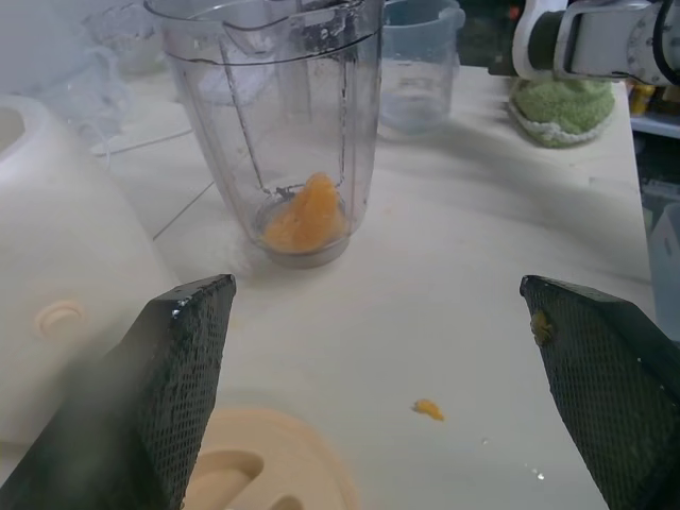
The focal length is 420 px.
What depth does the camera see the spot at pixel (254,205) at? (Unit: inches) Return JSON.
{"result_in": 10.3}
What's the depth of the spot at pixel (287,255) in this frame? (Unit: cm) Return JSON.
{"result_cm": 29.5}
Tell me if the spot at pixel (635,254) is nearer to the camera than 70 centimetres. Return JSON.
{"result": true}
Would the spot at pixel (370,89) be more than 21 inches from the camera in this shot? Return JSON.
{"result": false}
